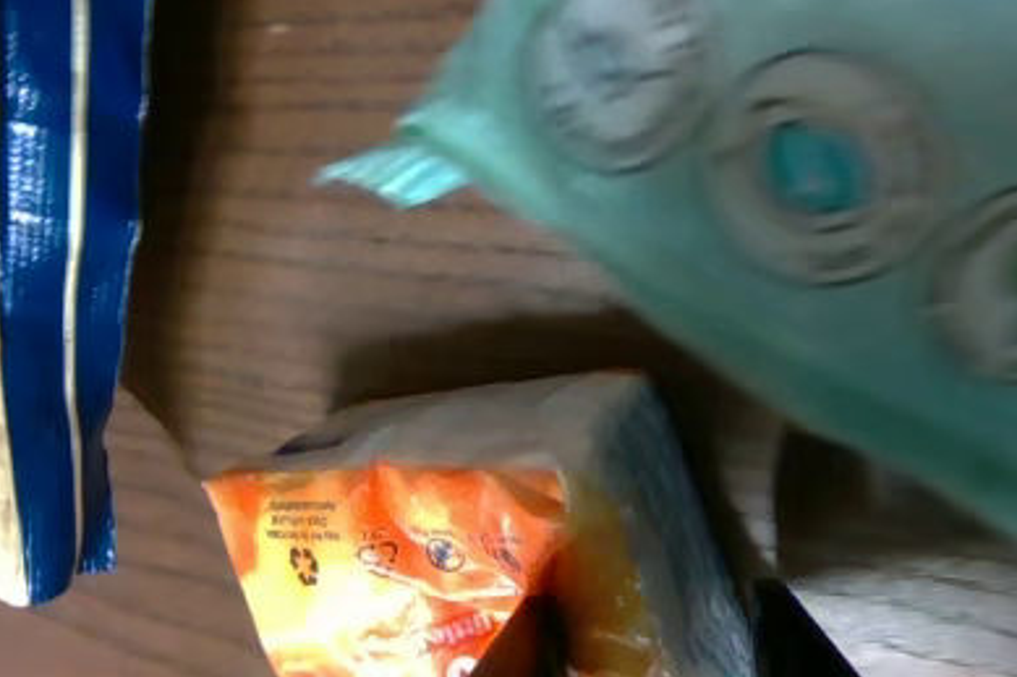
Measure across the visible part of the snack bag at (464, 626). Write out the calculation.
Real size ≈ 5.9 cm
Endpoints: (267, 653), (730, 590)
Apparent size = √((730 − 267)² + (653 − 590)²) = 467 px
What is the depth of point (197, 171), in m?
0.11
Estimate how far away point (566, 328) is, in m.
0.10
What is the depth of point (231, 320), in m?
0.12
